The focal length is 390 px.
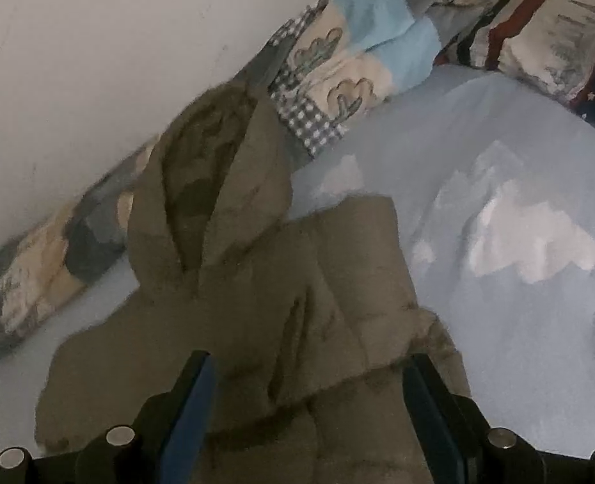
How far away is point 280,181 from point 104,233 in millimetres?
438

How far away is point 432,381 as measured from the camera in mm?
93

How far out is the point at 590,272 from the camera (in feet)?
0.842

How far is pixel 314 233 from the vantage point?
15.66 inches

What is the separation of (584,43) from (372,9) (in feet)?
1.169

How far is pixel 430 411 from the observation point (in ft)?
0.284

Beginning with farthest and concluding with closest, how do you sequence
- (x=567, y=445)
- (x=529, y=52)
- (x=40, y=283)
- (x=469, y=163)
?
(x=40, y=283) → (x=529, y=52) → (x=469, y=163) → (x=567, y=445)

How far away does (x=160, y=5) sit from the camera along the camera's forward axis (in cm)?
89.1

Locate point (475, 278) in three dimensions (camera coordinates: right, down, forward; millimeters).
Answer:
(155, 32, 319)

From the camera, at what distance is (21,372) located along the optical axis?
67.7 centimetres

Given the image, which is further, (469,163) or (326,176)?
(326,176)

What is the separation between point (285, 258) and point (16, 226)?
125.3cm

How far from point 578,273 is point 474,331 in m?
0.105

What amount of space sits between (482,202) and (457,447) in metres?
0.356

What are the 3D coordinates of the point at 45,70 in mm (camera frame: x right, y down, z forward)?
(-755, -514, 914)

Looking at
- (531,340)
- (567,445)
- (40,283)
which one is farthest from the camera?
(40,283)

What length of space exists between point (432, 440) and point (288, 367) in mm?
217

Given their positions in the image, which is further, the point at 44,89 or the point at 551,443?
the point at 44,89

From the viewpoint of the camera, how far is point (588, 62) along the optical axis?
15.37 inches

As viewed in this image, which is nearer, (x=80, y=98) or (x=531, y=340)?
(x=531, y=340)

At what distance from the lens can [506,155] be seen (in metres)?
0.415

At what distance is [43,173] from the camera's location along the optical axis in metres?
1.086

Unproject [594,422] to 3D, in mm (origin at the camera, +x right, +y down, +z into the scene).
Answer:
(190, 115, 178)
